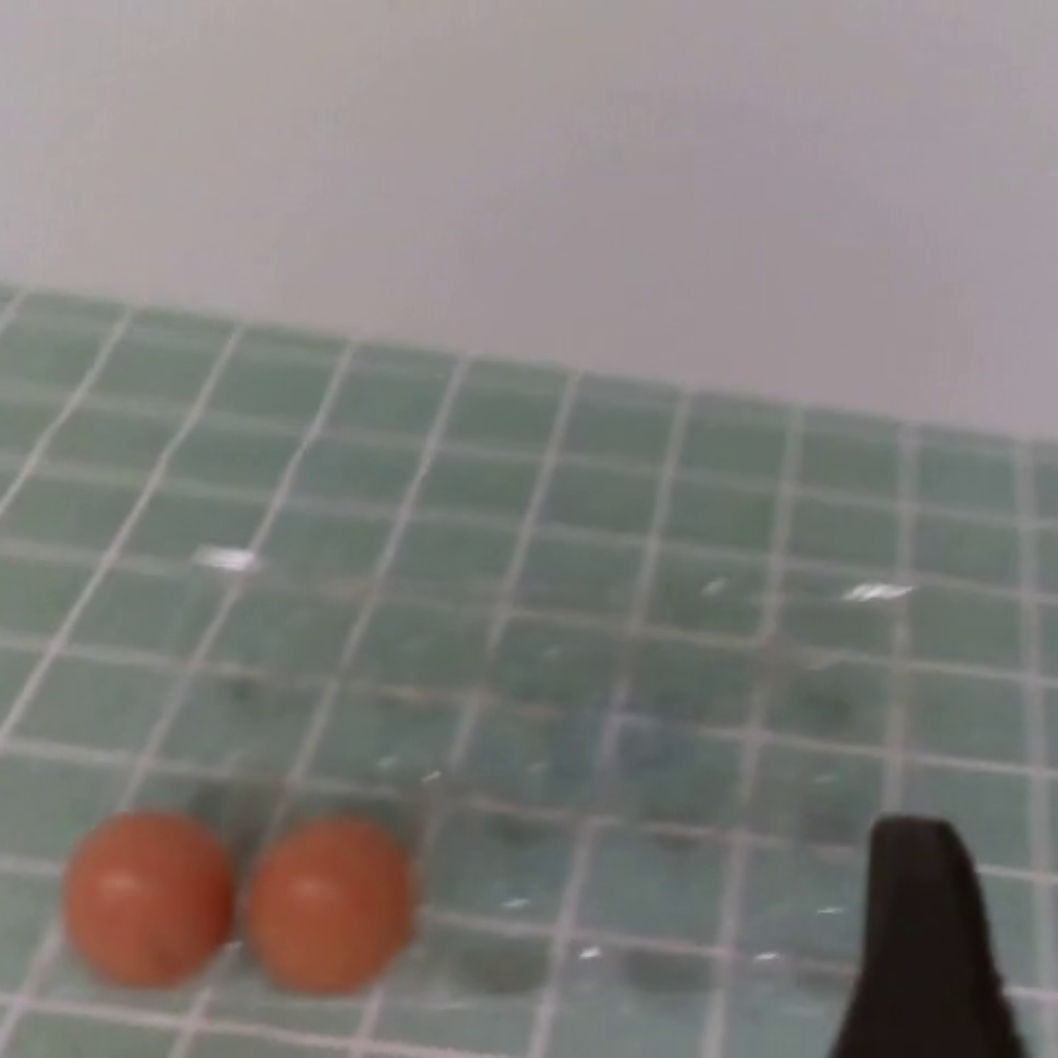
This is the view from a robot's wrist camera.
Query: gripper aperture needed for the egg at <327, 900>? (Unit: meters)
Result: 0.044
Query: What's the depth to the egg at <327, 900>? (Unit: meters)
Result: 0.350
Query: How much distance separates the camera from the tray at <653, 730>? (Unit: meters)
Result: 0.433
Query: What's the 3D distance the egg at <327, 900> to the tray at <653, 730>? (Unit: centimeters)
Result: 12.2
